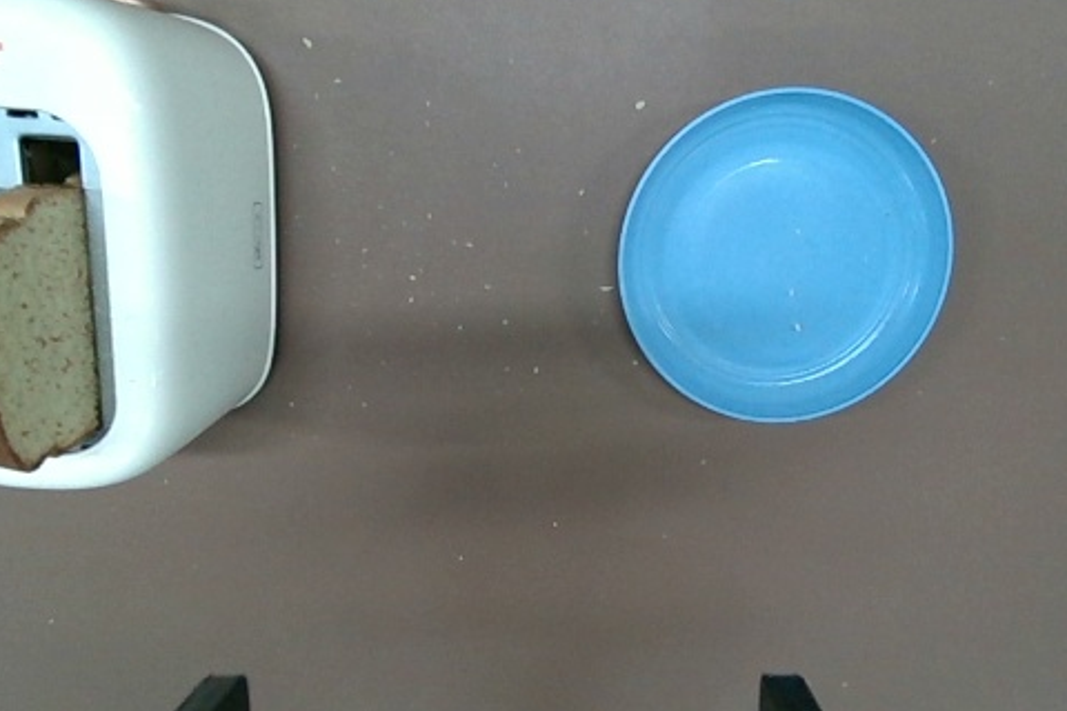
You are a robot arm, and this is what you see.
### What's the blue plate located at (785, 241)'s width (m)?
I'd put it at 0.197 m.

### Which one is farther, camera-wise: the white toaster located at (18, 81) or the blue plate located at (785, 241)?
The blue plate is more distant.

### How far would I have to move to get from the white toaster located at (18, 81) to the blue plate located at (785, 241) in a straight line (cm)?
I get 39.8 cm.

